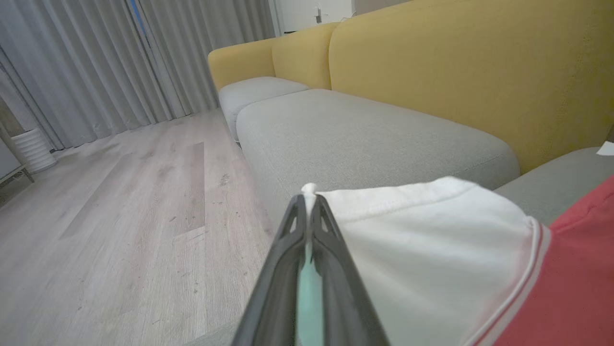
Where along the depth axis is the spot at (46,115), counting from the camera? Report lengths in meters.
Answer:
2.450
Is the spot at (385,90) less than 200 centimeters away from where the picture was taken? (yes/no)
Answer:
Yes.
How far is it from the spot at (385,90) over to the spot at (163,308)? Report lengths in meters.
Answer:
1.103
